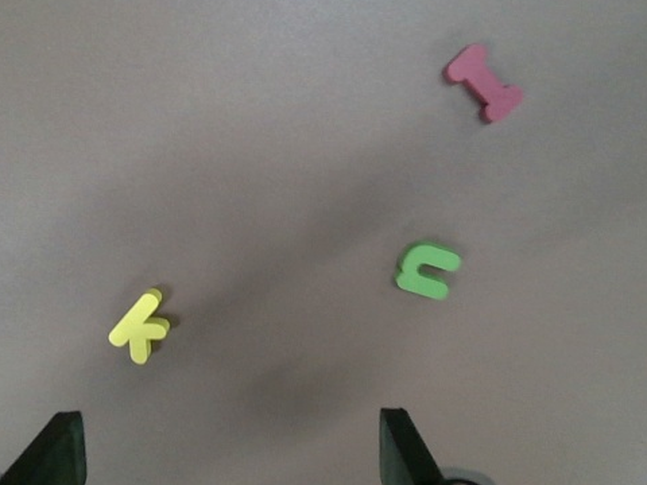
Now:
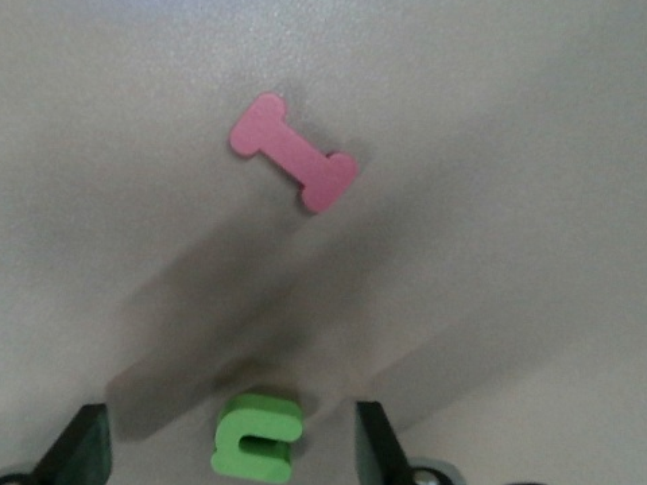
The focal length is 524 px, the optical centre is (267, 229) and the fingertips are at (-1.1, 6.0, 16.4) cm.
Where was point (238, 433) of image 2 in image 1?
[418, 261]
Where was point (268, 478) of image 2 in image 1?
[433, 295]
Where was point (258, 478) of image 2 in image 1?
[426, 295]
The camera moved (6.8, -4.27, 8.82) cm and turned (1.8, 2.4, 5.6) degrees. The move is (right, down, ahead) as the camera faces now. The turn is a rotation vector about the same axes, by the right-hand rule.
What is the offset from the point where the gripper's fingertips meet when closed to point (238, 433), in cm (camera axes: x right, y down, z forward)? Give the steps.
In image 1: (418, 261)
Lens distortion: small
With the camera's turn undone = (418, 261) rotated by (-1.8, -2.4, -5.6) degrees = (398, 263)
Shift in y = 263 - 433 = -170 px
Pixels from centre = 263 - 229 = 34 px
Depth = (focal length * move down - pixels from centre * move ahead) / shift = (524 * (-4.27) - 34 * 8.82) / (-170) = (-2237.48 - 299.88) / (-170) = -2537.36 / (-170) = 14.9 cm
Right of the camera = (x - centre x) * depth / focal length = (238 - 267) * 14.9 / 524 = -0.8 cm
Down from the camera = (y - centre y) * depth / focal length = (433 - 229) * 14.9 / 524 = 5.8 cm
Offset = (right, down, depth) - fingertips = (-0.8, 5.8, 14.9) - (-1.1, 6.0, 16.4) = (0.3, -0.2, -1.5) cm
Would the fingertips close on that exact spot? yes
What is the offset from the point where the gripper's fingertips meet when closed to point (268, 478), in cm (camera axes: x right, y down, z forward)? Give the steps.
In image 1: (433, 295)
Lens distortion: small
With the camera's turn undone = (433, 295) rotated by (-1.8, -2.4, -5.6) degrees = (416, 295)
Shift in y = 295 - 478 = -183 px
Pixels from centre = 295 - 229 = 66 px
Depth = (focal length * move down - pixels from centre * move ahead) / shift = (524 * (-4.27) - 66 * 8.82) / (-183) = (-2237.48 - 582.12) / (-183) = -2819.6 / (-183) = 15.4 cm
Right of the camera = (x - centre x) * depth / focal length = (268 - 267) * 15.4 / 524 = 0.0 cm
Down from the camera = (y - centre y) * depth / focal length = (478 - 229) * 15.4 / 524 = 7.3 cm
Offset = (right, down, depth) - fingertips = (0.0, 7.3, 15.4) - (-1.1, 6.0, 16.4) = (1.1, 1.3, -1.0) cm
Would the fingertips close on that exact spot? maybe
